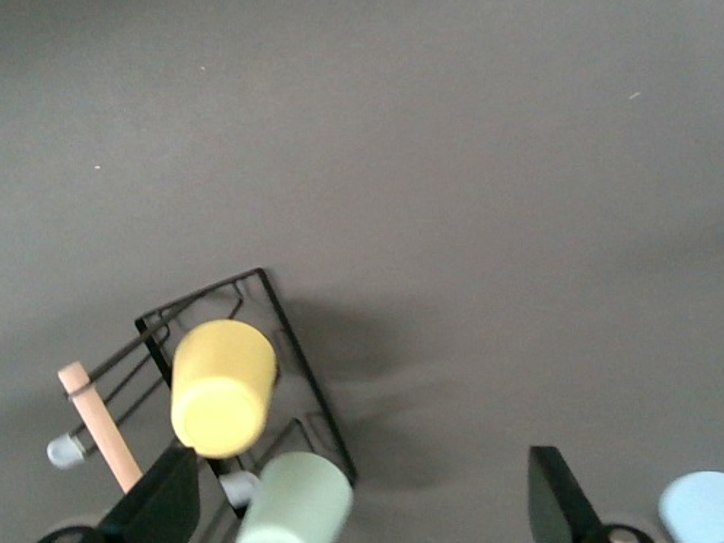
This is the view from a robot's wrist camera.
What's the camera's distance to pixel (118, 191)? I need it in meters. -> about 0.499m
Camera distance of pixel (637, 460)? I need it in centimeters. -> about 49.9cm
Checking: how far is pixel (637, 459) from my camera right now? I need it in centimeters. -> about 49.9cm
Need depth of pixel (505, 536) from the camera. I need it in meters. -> about 0.543m
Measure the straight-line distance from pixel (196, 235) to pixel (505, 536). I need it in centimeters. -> about 40.8cm
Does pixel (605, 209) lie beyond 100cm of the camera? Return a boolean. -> false
